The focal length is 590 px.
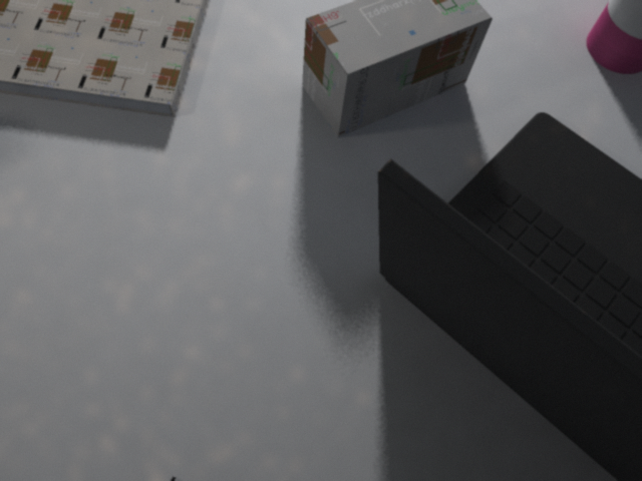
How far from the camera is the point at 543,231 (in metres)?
0.436

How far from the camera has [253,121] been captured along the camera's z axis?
47.8 centimetres

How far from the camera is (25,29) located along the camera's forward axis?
483 millimetres

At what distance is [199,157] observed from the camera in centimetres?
45.9

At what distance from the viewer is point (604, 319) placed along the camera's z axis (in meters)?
0.408

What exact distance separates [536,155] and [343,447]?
0.267m

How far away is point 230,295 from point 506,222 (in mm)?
207

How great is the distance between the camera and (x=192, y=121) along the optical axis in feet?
1.554

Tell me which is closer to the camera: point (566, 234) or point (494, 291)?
point (494, 291)

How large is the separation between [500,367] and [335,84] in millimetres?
227

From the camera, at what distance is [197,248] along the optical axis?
42.6 cm

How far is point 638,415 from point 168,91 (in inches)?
15.11

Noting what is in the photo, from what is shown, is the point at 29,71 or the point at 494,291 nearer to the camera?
the point at 494,291

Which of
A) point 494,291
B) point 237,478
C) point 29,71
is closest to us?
point 494,291

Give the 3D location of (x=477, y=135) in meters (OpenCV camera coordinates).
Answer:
(0.128, -0.086, 0.486)

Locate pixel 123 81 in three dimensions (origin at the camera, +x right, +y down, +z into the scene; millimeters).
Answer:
(-155, -125, 467)

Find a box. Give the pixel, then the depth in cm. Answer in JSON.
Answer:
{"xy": [388, 56], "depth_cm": 42.0}

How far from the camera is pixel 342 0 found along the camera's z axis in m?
0.544
